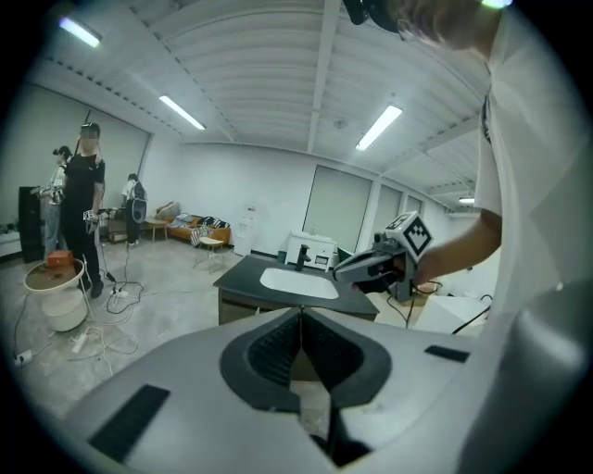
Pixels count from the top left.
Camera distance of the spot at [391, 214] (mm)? 3486
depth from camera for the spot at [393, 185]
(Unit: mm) 3337
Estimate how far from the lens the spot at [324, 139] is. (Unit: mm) 2655
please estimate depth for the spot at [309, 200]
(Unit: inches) 136.9
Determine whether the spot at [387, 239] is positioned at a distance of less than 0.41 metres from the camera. yes
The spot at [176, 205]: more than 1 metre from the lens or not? yes
